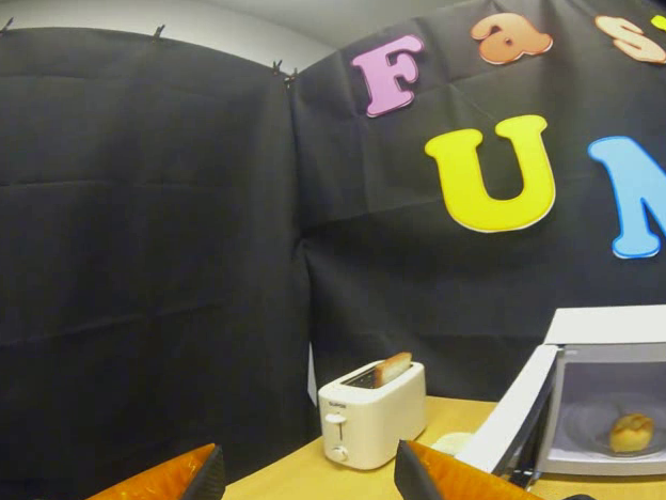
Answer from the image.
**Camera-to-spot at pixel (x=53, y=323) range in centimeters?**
52.0

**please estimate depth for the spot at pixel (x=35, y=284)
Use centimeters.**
50.6

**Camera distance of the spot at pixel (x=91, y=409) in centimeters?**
52.5

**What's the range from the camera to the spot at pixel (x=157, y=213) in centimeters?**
73.3

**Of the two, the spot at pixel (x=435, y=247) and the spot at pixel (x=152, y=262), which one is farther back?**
spot at pixel (x=435, y=247)

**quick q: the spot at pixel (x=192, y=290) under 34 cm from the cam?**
No

